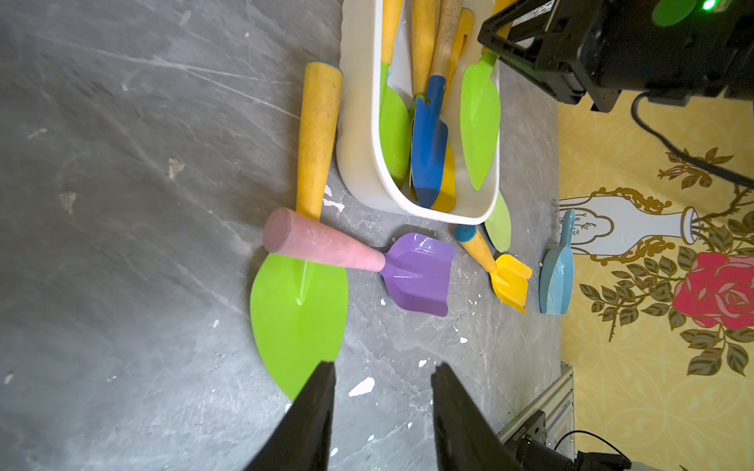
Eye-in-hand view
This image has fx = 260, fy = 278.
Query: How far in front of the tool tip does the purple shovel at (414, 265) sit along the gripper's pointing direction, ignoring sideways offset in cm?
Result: 16.0
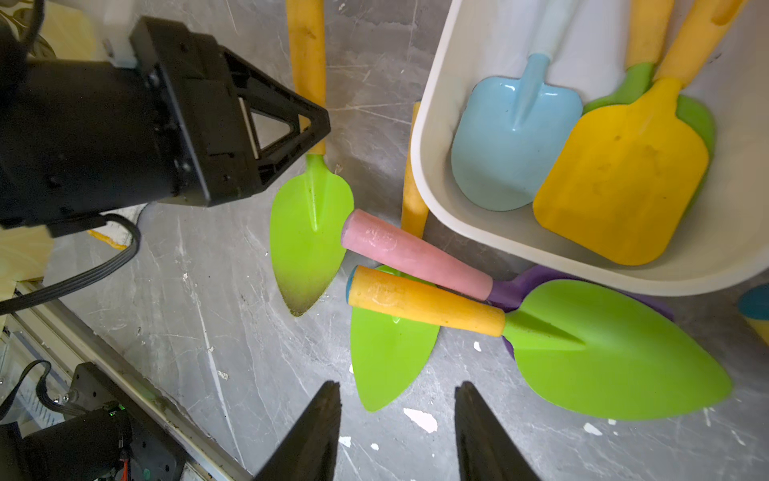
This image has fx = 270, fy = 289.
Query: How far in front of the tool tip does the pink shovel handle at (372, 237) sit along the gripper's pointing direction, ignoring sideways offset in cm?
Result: 8.9
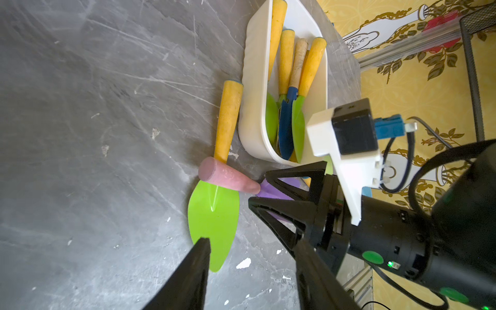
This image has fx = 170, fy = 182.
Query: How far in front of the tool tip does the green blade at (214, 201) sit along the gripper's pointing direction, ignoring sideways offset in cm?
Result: 10.7
